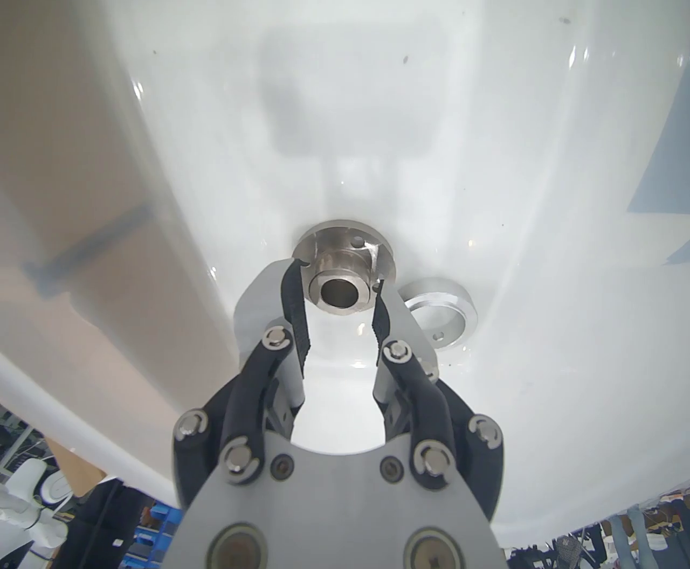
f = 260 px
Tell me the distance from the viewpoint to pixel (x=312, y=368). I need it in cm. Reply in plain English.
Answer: By my estimate, pixel (x=312, y=368) is 20.6cm from the camera.
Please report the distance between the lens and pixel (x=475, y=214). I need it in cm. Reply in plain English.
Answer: From where the picture was taken, pixel (x=475, y=214) is about 11.9cm away.
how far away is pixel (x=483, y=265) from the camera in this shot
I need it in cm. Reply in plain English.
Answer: Pixel (x=483, y=265) has a depth from the camera of 13.4cm.
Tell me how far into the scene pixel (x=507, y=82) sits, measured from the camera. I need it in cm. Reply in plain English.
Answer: Pixel (x=507, y=82) sits 8.8cm from the camera.
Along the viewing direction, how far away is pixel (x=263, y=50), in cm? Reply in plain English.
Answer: The z-distance from the camera to pixel (x=263, y=50) is 8.9cm.
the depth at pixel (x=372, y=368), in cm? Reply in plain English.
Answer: From where the picture was taken, pixel (x=372, y=368) is about 19.9cm away.
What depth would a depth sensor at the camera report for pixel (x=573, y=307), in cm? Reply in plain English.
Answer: Pixel (x=573, y=307) appears at a camera distance of 10.7cm.
